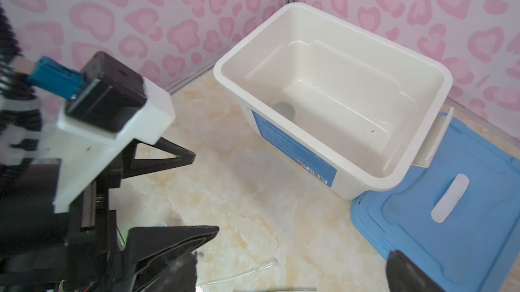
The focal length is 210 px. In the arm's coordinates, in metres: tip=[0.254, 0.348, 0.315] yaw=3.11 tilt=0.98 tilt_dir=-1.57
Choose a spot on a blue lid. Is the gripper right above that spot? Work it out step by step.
Blue lid: at (465, 250)
Going straight down, the gripper lands at: (297, 267)
Error right in the picture: about 0.285 m
Error up in the picture: about 0.021 m
Picture right, in the arm's axes = (cos(yaw), sin(yaw)) = (cos(3.11), sin(3.11)) = (-1.000, 0.032)
Picture up, in the arm's axes = (-sin(yaw), cos(yaw)) = (-0.032, -1.000)
Move = error right * picture right + error up * picture up = 0.285 * (-1.000, 0.032) + 0.021 * (-0.032, -1.000) = (-0.286, -0.012) m
Target = tip + move = (0.254, 0.348) + (-0.286, -0.012) = (-0.032, 0.336) m
Distance to move = sqrt((-0.286)^2 + (-0.012)^2) = 0.286 m
Lined up (within 0.02 m)? 0.286 >= 0.02, so no
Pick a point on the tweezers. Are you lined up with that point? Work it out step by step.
Tweezers: at (292, 290)
Going straight down, the gripper lands at: (297, 267)
Error right in the picture: about -0.010 m
Error up in the picture: about -0.031 m
Picture right, in the arm's axes = (cos(yaw), sin(yaw)) = (cos(3.11), sin(3.11)) = (-1.000, 0.032)
Picture up, in the arm's axes = (-sin(yaw), cos(yaw)) = (-0.032, -1.000)
Move = error right * picture right + error up * picture up = -0.010 * (-1.000, 0.032) + (-0.031) * (-0.032, -1.000) = (0.011, 0.031) m
Target = tip + move = (0.254, 0.348) + (0.011, 0.031) = (0.265, 0.379) m
Distance to move = sqrt(0.011^2 + 0.031^2) = 0.033 m
Lined up (within 0.02 m)? 0.033 >= 0.02, so no
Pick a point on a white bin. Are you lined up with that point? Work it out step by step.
White bin: at (356, 92)
Going straight down, the gripper lands at: (297, 267)
Error right in the picture: about 0.138 m
Error up in the picture: about 0.316 m
Picture right, in the arm's axes = (cos(yaw), sin(yaw)) = (cos(3.11), sin(3.11)) = (-1.000, 0.032)
Picture up, in the arm's axes = (-sin(yaw), cos(yaw)) = (-0.032, -1.000)
Move = error right * picture right + error up * picture up = 0.138 * (-1.000, 0.032) + 0.316 * (-0.032, -1.000) = (-0.148, -0.312) m
Target = tip + move = (0.254, 0.348) + (-0.148, -0.312) = (0.106, 0.036) m
Distance to move = sqrt((-0.148)^2 + (-0.312)^2) = 0.345 m
Lined up (within 0.02 m)? 0.345 >= 0.02, so no
